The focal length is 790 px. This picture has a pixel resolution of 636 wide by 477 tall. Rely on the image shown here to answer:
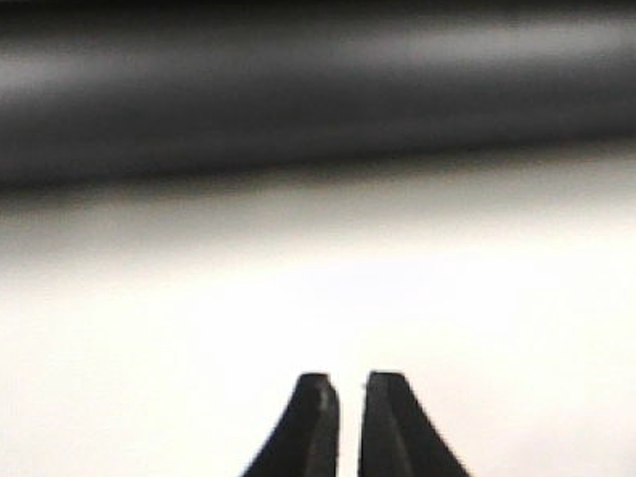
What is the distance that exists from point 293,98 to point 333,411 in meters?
0.284

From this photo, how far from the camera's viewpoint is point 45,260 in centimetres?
48.7

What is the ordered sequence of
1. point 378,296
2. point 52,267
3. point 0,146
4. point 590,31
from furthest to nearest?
1. point 378,296
2. point 52,267
3. point 590,31
4. point 0,146

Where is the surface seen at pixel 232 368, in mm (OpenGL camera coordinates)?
(-56, -85, -529)

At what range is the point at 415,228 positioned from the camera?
522mm

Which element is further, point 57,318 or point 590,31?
point 57,318

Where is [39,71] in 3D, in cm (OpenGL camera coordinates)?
(-12.0, 7.2, -34.6)

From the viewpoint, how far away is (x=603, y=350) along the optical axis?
1.885 ft

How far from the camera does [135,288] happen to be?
50.1 centimetres

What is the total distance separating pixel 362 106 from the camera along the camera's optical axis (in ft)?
1.268

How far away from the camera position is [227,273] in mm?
509

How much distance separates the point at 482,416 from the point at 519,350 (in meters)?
0.056

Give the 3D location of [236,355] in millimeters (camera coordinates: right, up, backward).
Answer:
(-53, -77, -527)

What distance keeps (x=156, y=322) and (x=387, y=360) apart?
0.158m

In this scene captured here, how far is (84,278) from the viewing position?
494 millimetres

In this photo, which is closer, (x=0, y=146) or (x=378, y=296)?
(x=0, y=146)

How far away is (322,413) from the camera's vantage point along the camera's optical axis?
3.81 inches

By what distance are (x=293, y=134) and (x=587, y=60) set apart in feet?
0.565

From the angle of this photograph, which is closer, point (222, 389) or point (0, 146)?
point (0, 146)

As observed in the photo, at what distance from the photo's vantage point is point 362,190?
508 millimetres

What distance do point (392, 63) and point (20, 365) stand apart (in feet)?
0.978

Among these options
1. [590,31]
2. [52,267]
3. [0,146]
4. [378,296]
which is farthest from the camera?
[378,296]

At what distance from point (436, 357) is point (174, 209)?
20.8 cm
